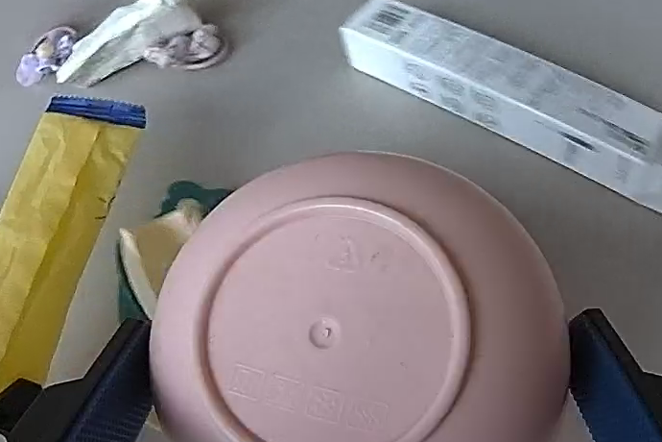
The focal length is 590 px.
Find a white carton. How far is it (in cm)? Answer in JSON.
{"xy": [516, 87], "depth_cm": 19.9}
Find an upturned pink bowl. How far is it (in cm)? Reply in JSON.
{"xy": [352, 357], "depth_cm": 9.4}
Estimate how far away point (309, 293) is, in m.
0.100
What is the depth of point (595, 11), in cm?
25.2
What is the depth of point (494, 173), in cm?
20.8
